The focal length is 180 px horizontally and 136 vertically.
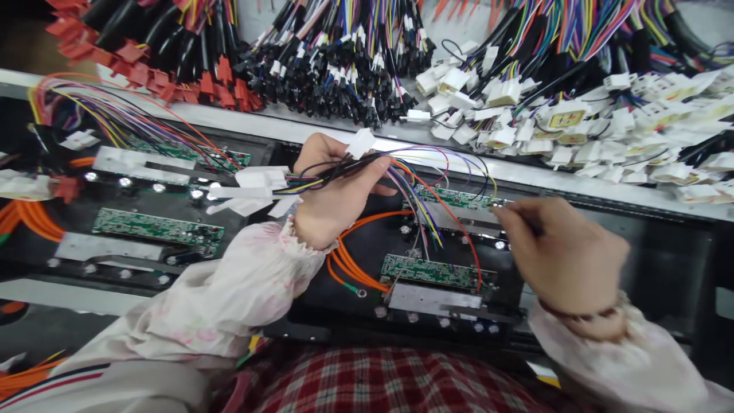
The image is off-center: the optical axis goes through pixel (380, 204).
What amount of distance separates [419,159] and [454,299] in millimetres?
244

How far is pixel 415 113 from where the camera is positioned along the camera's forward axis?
0.788ft

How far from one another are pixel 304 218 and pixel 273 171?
5.1 centimetres

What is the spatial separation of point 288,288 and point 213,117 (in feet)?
1.024

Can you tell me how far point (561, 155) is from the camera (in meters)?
0.230

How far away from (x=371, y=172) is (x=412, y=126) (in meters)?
0.193

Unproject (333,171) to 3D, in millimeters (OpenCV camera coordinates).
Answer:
(-35, -33, 134)

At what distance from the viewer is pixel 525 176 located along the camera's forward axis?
0.259 metres

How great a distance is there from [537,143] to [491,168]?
0.062m

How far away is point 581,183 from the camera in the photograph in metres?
0.266

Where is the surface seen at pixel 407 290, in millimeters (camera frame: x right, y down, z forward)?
(32, 137, 217)

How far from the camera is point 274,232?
154 millimetres

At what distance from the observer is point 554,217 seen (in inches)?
5.46

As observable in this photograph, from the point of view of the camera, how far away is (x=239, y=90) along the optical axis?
0.238m

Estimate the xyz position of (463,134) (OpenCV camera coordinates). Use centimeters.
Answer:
(12.1, -13.7, 26.4)

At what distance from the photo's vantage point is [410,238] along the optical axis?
24.9cm

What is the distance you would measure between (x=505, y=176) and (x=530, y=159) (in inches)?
3.63

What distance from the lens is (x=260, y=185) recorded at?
11.2 centimetres
